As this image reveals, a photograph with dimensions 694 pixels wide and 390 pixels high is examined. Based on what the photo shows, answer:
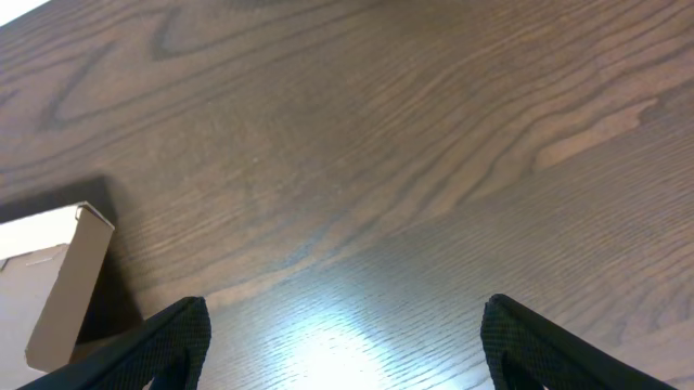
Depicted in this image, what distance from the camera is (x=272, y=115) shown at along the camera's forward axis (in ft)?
1.106

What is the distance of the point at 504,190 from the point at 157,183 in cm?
33.4

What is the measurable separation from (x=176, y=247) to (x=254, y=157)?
0.392 ft

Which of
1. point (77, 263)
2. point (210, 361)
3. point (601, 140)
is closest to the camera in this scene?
point (77, 263)

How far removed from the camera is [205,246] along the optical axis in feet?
1.135

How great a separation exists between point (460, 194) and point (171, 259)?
288 millimetres

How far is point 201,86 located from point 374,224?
21.5 cm

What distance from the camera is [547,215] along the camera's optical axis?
0.324 m

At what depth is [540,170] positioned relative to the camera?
323 millimetres

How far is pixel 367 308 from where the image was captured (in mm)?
338

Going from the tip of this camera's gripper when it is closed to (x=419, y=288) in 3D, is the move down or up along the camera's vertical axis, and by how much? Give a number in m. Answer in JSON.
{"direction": "down", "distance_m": 0.056}

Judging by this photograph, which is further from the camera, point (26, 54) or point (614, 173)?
point (26, 54)

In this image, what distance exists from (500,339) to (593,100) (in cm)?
32.4

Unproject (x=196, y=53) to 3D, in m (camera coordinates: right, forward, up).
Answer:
(-0.143, 0.340, 0.136)

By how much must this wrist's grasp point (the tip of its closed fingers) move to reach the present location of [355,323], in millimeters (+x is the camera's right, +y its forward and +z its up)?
(11, 244, -91)

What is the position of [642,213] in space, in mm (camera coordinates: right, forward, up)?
(273, 319, -19)

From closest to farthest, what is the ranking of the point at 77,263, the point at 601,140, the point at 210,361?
1. the point at 77,263
2. the point at 601,140
3. the point at 210,361

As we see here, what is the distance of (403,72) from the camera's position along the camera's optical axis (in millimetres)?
328

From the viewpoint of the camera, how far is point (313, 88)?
0.334 metres

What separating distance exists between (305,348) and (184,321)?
287 millimetres

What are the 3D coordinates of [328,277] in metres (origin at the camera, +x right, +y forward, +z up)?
(-0.015, 0.339, -0.081)

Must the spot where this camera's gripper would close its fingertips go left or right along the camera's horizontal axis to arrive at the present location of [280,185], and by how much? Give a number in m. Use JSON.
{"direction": "left", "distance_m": 0.061}

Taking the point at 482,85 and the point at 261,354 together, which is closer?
the point at 482,85

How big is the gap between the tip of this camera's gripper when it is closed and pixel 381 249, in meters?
0.244

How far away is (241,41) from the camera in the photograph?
337 millimetres

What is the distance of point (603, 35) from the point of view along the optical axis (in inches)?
12.41

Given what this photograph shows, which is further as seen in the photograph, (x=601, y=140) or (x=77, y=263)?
(x=601, y=140)
